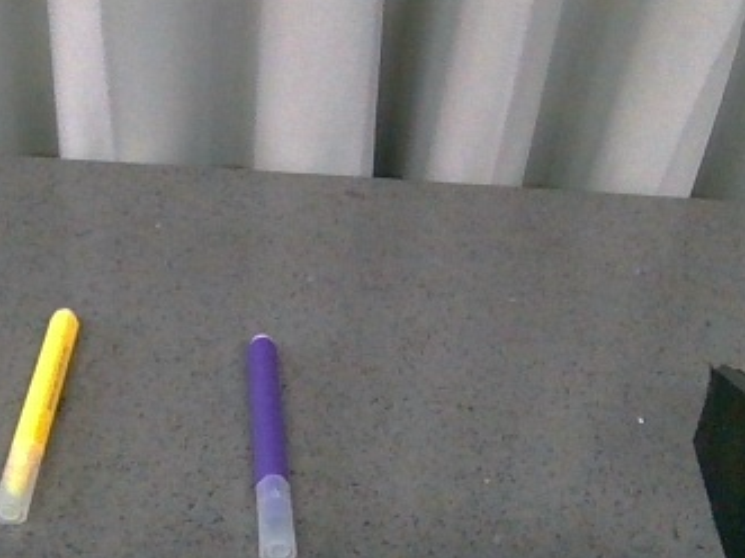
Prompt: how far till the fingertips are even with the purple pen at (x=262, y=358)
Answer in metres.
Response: 0.292 metres

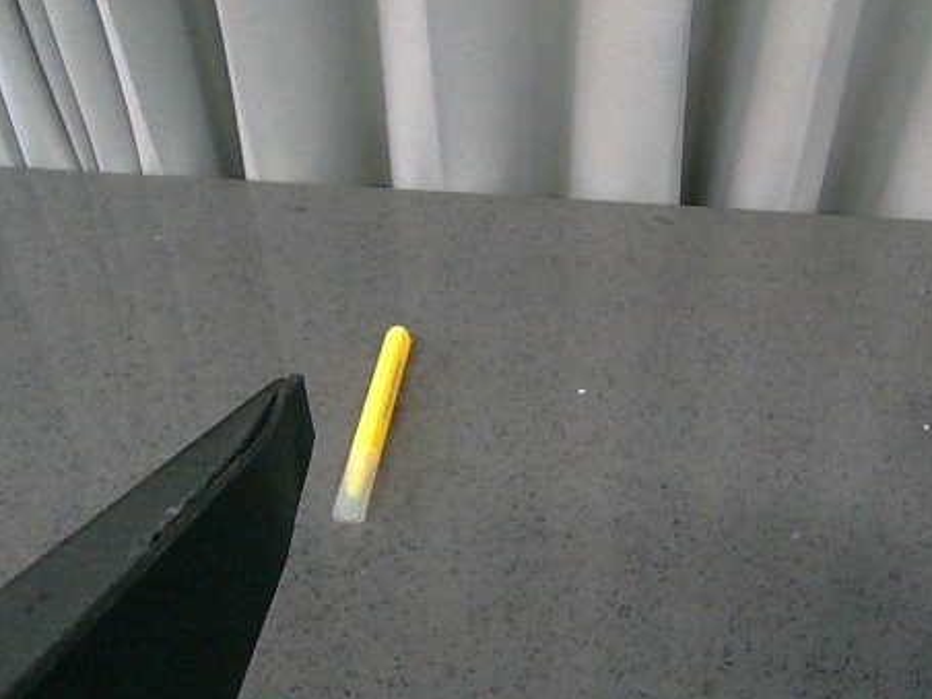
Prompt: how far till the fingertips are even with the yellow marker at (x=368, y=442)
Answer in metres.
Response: 0.232 metres

